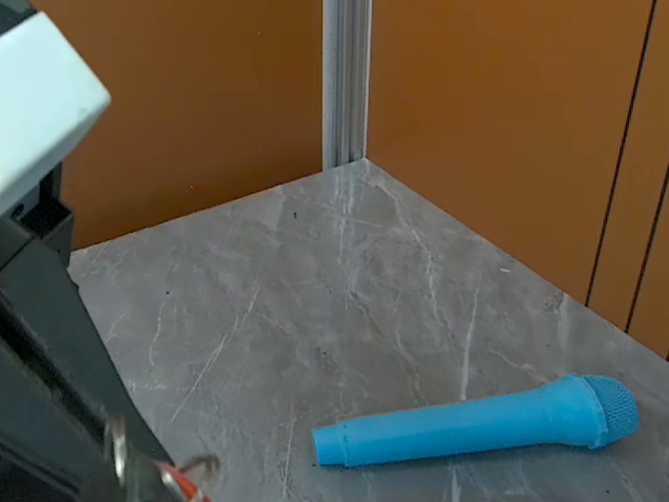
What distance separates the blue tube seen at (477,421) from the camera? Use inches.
~22.4 inches
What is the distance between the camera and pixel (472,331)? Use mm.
~693 millimeters
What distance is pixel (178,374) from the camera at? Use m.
~0.615 meters
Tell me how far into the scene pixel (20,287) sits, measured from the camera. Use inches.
~6.0 inches
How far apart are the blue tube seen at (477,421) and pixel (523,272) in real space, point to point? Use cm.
~23.6 centimeters
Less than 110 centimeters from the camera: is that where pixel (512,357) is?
yes
